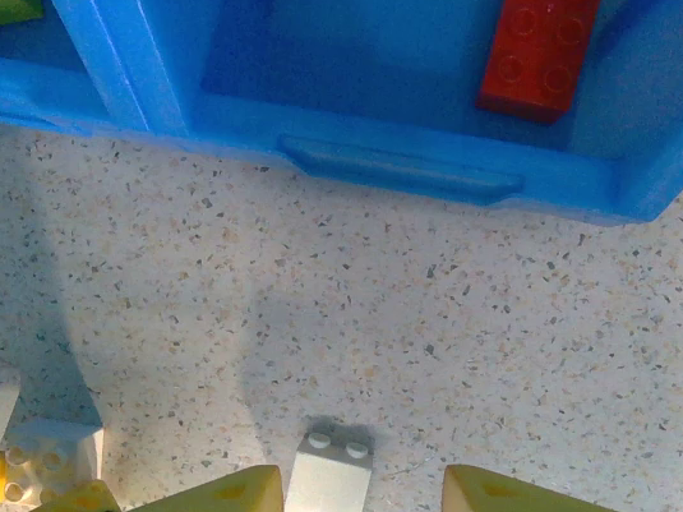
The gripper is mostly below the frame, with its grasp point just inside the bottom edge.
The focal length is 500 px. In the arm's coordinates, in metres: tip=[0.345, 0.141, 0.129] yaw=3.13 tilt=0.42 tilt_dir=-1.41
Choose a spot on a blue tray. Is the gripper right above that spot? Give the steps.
Blue tray: at (340, 86)
Going straight down, the gripper lands at: (381, 376)
Gap right in the image ≈ -0.015 m
Gap up in the image ≈ 0.118 m
Image right, in the arm's axes = (cos(yaw), sin(yaw)) = (cos(3.13), sin(3.13)) = (-1.000, 0.012)
Image up, in the arm's axes = (-sin(yaw), cos(yaw)) = (-0.012, -1.000)
Move = gap right × image right + gap up × image up = -0.015 × (-1.000, 0.012) + 0.118 × (-0.012, -1.000) = (0.014, -0.118) m
New position = tip + move = (0.345, 0.141) + (0.014, -0.118) = (0.359, 0.023) m
Length of the move = √(0.014² + (-0.118)²) = 0.119 m
Lined up (within 0.02 m)? 0.119 ≥ 0.02, so no
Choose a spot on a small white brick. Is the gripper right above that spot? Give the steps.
Small white brick: at (328, 488)
Going straight down, the gripper lands at: (381, 376)
Gap right in the image ≈ -0.022 m
Gap up in the image ≈ -0.043 m
Image right, in the arm's axes = (cos(yaw), sin(yaw)) = (cos(3.13), sin(3.13)) = (-1.000, 0.012)
Image up, in the arm's axes = (-sin(yaw), cos(yaw)) = (-0.012, -1.000)
Move = gap right × image right + gap up × image up = -0.022 × (-1.000, 0.012) + (-0.043) × (-0.012, -1.000) = (0.023, 0.043) m
New position = tip + move = (0.345, 0.141) + (0.023, 0.043) = (0.368, 0.184) m
Length of the move = √(0.023² + 0.043²) = 0.049 m
Lined up (within 0.02 m)? 0.049 ≥ 0.02, so no
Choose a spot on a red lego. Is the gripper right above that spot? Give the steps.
Red lego: at (544, 28)
Going straight down, the gripper lands at: (381, 376)
Gap right in the image ≈ 0.059 m
Gap up in the image ≈ 0.127 m
Image right, in the arm's axes = (cos(yaw), sin(yaw)) = (cos(3.13), sin(3.13)) = (-1.000, 0.012)
Image up, in the arm's axes = (-sin(yaw), cos(yaw)) = (-0.012, -1.000)
Move = gap right × image right + gap up × image up = 0.059 × (-1.000, 0.012) + 0.127 × (-0.012, -1.000) = (-0.061, -0.126) m
New position = tip + move = (0.345, 0.141) + (-0.061, -0.126) = (0.284, 0.015) m
Length of the move = √((-0.061)² + (-0.126)²) = 0.140 m
Lined up (within 0.02 m)? 0.140 ≥ 0.02, so no
